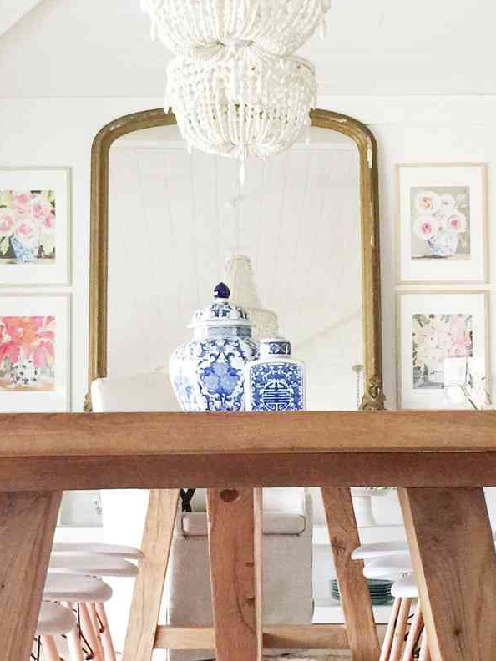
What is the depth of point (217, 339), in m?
1.957
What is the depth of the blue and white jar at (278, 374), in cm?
189.6
